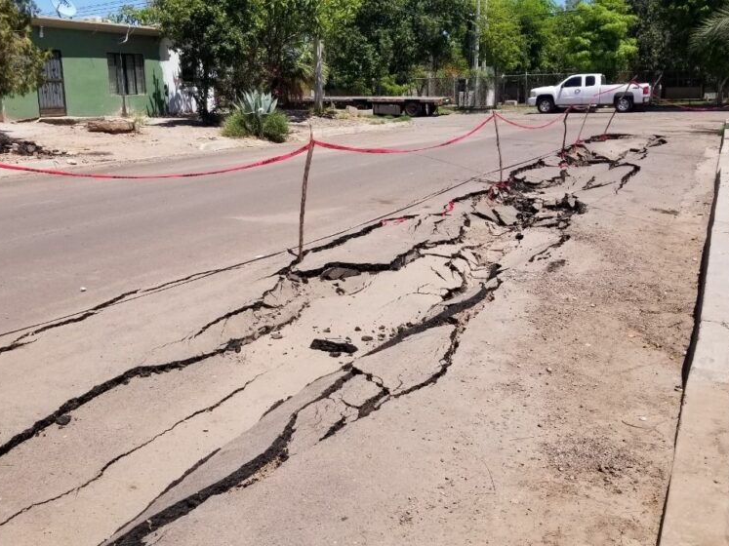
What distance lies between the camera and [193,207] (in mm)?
10845

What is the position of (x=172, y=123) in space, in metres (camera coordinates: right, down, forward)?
(-6.58, -5.13, 26.87)

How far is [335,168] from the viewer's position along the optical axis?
50.8 feet

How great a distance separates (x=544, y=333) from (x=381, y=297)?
1456 mm

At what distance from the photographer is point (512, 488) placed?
3658mm

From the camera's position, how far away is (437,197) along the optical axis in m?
11.5

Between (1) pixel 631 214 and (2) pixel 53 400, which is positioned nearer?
(2) pixel 53 400

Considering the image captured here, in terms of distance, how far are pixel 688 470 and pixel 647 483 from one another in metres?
0.20

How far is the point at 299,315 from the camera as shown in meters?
6.19

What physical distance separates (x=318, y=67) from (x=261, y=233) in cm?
2613

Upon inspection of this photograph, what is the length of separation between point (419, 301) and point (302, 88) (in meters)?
33.6

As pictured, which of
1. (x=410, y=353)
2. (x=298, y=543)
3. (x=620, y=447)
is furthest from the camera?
(x=410, y=353)

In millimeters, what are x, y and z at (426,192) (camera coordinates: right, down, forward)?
(951, -1226, 12013)

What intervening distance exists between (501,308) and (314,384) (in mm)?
2044

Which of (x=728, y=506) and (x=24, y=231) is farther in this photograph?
(x=24, y=231)

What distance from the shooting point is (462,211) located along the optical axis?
33.8 ft

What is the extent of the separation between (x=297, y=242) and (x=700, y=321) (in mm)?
4316

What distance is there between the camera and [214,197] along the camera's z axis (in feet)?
38.4

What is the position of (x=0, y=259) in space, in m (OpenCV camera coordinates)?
(-3.59, -0.13, 7.73)

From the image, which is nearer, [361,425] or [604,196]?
[361,425]

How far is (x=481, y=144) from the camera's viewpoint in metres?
20.2

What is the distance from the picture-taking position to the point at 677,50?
42.4 meters

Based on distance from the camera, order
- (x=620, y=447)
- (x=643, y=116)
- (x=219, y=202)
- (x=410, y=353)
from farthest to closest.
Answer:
(x=643, y=116) > (x=219, y=202) > (x=410, y=353) > (x=620, y=447)
